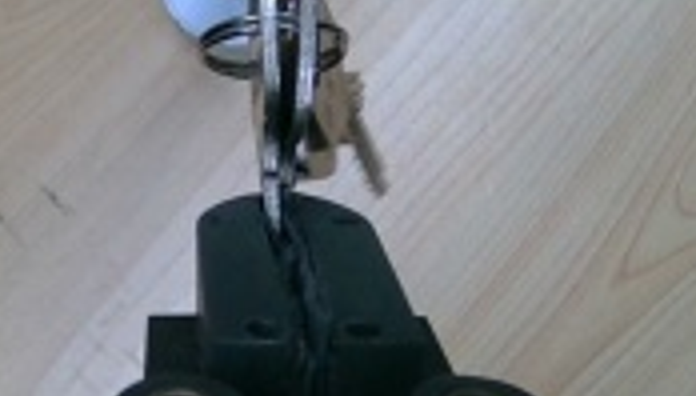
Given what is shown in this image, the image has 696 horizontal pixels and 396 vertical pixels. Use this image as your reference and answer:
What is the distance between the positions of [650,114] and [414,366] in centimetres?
25.5

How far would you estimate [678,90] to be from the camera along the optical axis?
1.035 feet

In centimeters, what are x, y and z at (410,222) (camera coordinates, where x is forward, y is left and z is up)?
(31.3, -2.0, -0.9)

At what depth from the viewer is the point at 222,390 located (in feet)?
0.242

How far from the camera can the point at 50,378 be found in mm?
311

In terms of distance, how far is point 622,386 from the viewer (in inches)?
11.97

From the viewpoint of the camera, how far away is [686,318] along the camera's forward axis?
1.004 ft

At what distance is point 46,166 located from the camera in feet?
1.054

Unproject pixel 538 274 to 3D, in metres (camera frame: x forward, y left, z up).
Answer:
(0.310, -0.062, -0.026)

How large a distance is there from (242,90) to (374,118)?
0.049 m

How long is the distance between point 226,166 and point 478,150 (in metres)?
0.089

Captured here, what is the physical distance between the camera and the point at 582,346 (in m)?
0.306

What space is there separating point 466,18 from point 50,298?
0.183 metres

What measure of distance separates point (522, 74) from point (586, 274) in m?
0.072

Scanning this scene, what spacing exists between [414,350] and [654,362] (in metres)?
0.245

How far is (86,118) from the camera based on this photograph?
323mm

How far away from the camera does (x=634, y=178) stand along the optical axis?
31.2cm

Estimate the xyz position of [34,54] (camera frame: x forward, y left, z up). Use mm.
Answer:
(327, 123, 57)
